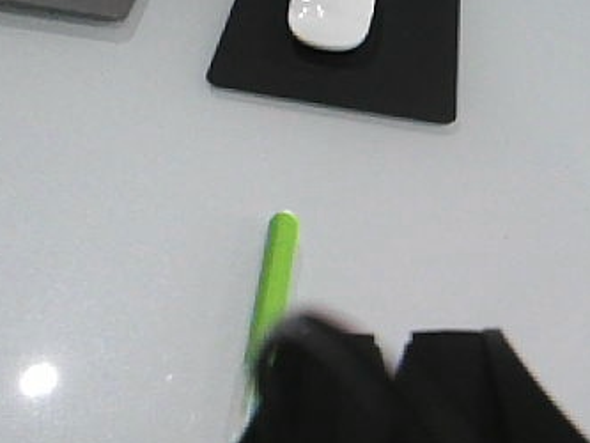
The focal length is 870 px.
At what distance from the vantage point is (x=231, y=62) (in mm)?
574

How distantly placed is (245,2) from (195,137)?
144 millimetres

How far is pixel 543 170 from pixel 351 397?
18.15 inches

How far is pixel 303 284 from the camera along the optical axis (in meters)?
0.460

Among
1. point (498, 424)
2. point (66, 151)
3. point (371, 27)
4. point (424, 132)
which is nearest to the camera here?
point (498, 424)

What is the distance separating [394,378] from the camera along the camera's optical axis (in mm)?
107

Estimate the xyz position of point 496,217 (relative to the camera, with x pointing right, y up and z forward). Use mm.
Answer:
(118, 2, 504)

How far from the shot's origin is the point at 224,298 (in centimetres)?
45.1

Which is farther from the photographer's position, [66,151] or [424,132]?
[424,132]

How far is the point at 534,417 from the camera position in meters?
0.093

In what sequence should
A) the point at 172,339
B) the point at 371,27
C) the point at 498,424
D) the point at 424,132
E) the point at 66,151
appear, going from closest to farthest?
1. the point at 498,424
2. the point at 172,339
3. the point at 66,151
4. the point at 424,132
5. the point at 371,27

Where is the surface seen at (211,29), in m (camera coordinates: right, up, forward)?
(-0.057, 0.132, 0.601)

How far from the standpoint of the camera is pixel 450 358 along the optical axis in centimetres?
10.8

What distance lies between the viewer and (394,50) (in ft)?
1.975

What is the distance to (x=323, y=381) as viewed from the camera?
104mm

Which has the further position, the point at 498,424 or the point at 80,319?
the point at 80,319

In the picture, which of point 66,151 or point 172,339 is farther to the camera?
point 66,151

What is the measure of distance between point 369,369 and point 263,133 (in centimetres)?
43.5

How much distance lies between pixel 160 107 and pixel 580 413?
0.301 m

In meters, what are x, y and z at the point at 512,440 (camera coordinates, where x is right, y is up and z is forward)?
(0.022, -0.022, 0.089)

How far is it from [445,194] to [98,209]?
0.197m

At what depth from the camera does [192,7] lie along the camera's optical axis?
24.20 inches

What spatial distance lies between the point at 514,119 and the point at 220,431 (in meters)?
0.290
